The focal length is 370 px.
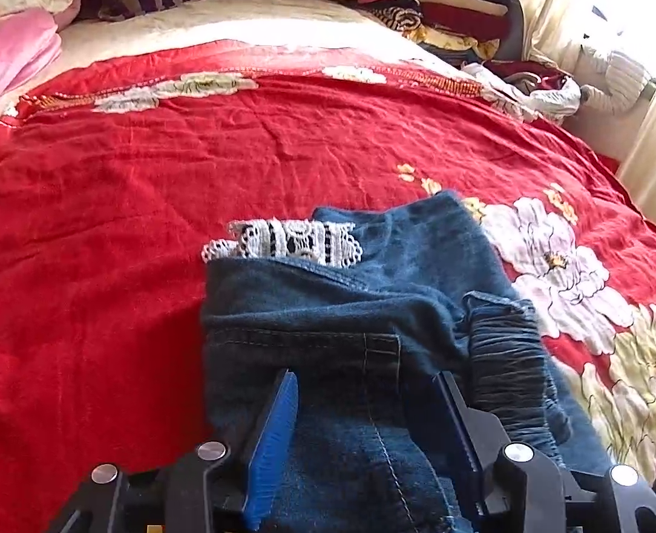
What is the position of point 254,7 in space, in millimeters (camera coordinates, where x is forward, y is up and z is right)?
(1080, 927, -286)

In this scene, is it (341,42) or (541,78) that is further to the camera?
(541,78)

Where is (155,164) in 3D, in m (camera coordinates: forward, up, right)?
(0.274, 0.084, -0.142)

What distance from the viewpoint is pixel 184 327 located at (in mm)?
182

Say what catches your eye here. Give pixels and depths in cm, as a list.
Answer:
- red flowered bedspread (126, 193): 24.4 cm

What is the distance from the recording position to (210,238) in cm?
22.9

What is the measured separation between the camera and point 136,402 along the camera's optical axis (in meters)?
0.150

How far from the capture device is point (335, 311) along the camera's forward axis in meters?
0.141

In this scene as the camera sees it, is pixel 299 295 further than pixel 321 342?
Yes

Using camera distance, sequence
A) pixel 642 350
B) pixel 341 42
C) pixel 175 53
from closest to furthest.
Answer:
1. pixel 642 350
2. pixel 175 53
3. pixel 341 42

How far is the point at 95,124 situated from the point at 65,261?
0.190 metres

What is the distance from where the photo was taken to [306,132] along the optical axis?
348 millimetres

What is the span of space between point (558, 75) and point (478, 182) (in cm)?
151.7

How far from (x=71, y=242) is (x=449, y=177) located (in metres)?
0.325

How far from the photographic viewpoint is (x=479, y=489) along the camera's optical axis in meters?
0.062

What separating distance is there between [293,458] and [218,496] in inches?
2.04

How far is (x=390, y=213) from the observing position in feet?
0.741

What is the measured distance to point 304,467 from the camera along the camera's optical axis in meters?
0.110
